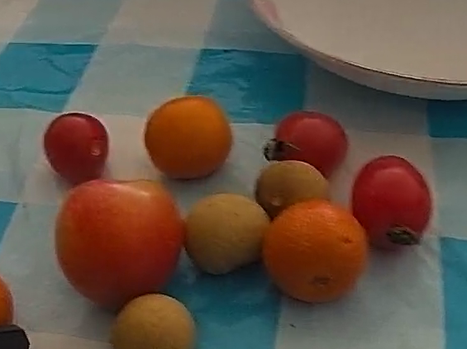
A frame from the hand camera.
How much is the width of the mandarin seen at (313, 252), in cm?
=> approx. 3.3 cm
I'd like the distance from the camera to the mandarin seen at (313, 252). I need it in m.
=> approx. 0.190 m
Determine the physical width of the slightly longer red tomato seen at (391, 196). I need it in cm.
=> approx. 2.8 cm
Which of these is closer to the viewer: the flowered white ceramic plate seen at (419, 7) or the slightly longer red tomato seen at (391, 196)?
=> the slightly longer red tomato
